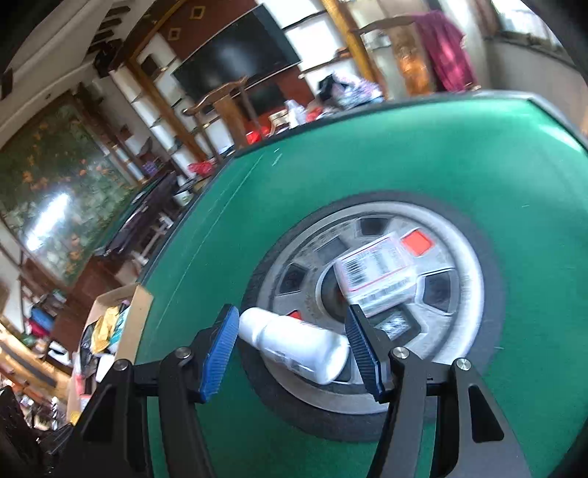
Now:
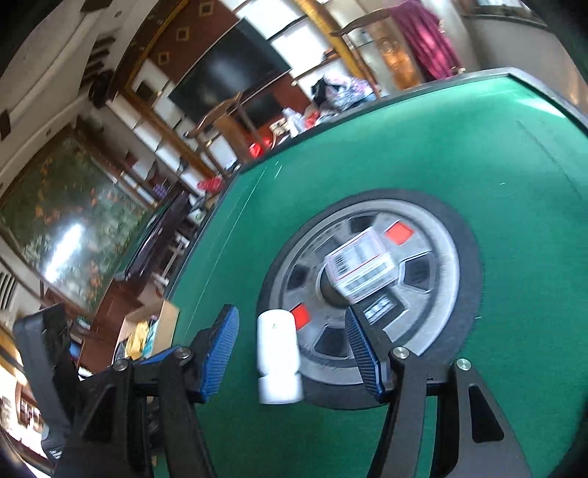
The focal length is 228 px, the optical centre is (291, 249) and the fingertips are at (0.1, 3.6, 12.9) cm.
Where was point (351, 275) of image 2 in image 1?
[369, 287]
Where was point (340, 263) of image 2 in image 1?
[354, 271]
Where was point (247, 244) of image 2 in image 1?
[236, 234]
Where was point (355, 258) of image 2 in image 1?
[374, 268]
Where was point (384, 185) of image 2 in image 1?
[397, 188]
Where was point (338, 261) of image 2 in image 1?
[351, 268]
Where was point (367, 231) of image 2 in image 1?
[387, 238]
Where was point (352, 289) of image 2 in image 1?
[366, 303]
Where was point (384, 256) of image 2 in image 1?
[409, 270]
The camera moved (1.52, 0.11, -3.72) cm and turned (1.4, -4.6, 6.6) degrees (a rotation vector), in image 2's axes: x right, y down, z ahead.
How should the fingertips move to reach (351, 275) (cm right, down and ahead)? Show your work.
In image 1: (369, 287)
Lens distortion: small
Corrected for the turn = (369, 287) rotated by (-1.4, 4.6, -6.6) degrees = (395, 283)
Parallax in x = 395 - 351 = 44 px
Pixels from centre = 395 - 291 = 104 px
Depth = (focal length × move right - pixels from centre × move ahead) / parallax = (228 × 1.52 - 104 × (-3.72)) / 44 = (346.56 - (-386.88)) / 44 = 733.44 / 44 = 16.7 cm
Right of the camera = (x - centre x) × depth / focal length = (351 - 291) × 16.7 / 228 = 4.4 cm
Down from the camera = (y - centre y) × depth / focal length = (275 - 249) × 16.7 / 228 = 1.9 cm
From the fingertips = (right, down, depth) - fingertips = (4.4, 1.9, 16.7) - (0.1, 3.6, 12.9) = (4.3, -1.7, 3.8) cm
Between the fingers? no
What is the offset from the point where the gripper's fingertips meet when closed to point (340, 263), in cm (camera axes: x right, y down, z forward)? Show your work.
In image 1: (354, 271)
Lens distortion: small
Corrected for the turn = (354, 271) rotated by (-1.4, 4.6, -6.6) degrees = (377, 269)
Parallax in x = 377 - 340 = 37 px
Pixels from centre = 377 - 291 = 86 px
Depth = (focal length × move right - pixels from centre × move ahead) / parallax = (228 × 1.52 - 86 × (-3.72)) / 37 = (346.56 - (-319.92)) / 37 = 666.48 / 37 = 18.0 cm
Right of the camera = (x - centre x) × depth / focal length = (340 - 291) × 18.0 / 228 = 3.9 cm
Down from the camera = (y - centre y) × depth / focal length = (263 - 249) × 18.0 / 228 = 1.1 cm
From the fingertips = (right, down, depth) - fingertips = (3.9, 1.1, 18.0) - (0.1, 3.6, 12.9) = (3.8, -2.5, 5.1) cm
Between the fingers? no
